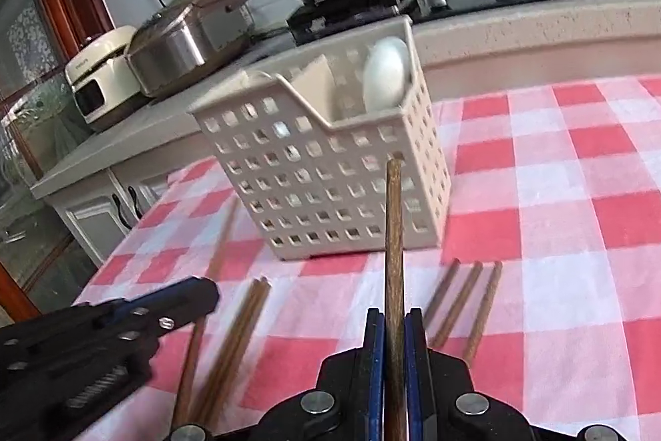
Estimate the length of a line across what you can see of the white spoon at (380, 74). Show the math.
True size ≈ 3.2 cm
Opposite edges: (362, 74), (409, 74)
Apparent size = 409 - 362 = 47 px
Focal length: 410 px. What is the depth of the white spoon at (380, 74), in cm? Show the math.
Distance from the camera = focal length · true size / apparent size = 410 · 3.2 / 47 = 27.9 cm
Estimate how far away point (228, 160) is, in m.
0.276
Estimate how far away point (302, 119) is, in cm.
24.4
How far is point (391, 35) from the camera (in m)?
0.273
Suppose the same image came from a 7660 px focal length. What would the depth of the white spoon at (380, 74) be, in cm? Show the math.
Distance from the camera = focal length · true size / apparent size = 7660 · 3.2 / 47 = 521.5 cm
